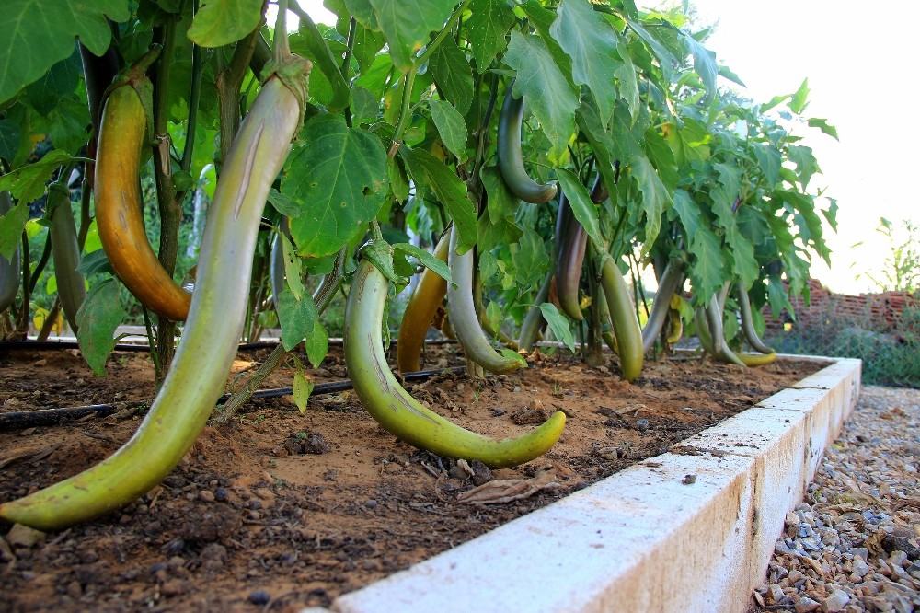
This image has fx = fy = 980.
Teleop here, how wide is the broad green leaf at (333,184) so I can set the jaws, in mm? About 99 millimeters across.
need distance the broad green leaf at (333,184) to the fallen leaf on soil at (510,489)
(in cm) That's roughly 35.2 centimeters.
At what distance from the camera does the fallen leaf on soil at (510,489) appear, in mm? It's roughly 991 millimeters from the lens.
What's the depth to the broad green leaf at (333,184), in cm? Around 97.1 centimeters.
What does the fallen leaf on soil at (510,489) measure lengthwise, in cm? Somewhere around 10.1 centimeters.
